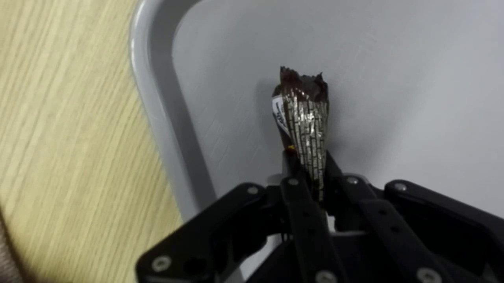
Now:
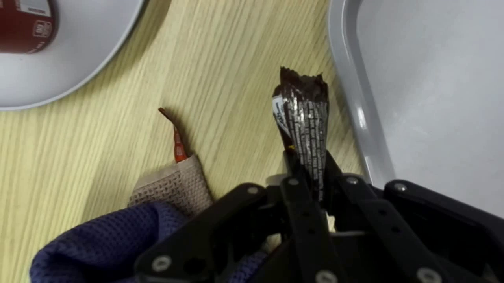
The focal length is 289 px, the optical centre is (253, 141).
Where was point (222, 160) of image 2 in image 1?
[23, 188]
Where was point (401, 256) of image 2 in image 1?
on the gripper
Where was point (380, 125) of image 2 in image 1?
[202, 148]
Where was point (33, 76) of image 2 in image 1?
out of view
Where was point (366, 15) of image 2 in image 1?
[180, 29]
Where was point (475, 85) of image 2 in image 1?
hidden
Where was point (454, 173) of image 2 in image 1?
hidden
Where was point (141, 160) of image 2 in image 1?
out of view
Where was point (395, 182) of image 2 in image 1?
on the gripper
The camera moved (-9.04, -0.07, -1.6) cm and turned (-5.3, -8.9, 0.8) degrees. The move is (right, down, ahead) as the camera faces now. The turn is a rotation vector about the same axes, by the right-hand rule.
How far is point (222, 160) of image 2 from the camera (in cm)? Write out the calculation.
Match in image 1: (23, 188)
Lens distortion: small
Without the rotation = (23, 188) rotated by (5.3, 8.9, -0.8) degrees = (91, 160)
Disparity in x = 91 − 222 = -131 px
Pixels from centre = 91 − 253 = -162 px
Depth = (focal length × move right − pixels from centre × move ahead) ÷ disparity = (289 × (-9.04) − (-162) × (-1.6)) ÷ (-131) = (-2612.56 − 259.2) ÷ (-131) = -2871.76 ÷ (-131) = 21.9 cm
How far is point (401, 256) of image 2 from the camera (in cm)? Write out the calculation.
Match in image 1: it moves with the camera, so can't triangulate
Estimated depth ≈ 7.7 cm
